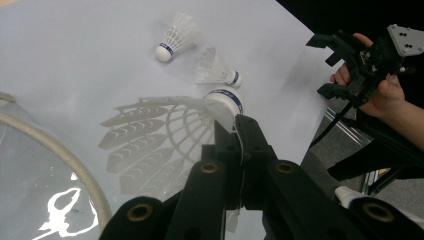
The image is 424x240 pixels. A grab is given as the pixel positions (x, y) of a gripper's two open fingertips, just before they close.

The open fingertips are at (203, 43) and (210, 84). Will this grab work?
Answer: Yes

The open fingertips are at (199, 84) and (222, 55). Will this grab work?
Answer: Yes

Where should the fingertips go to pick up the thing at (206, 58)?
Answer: [[207, 86], [226, 58]]

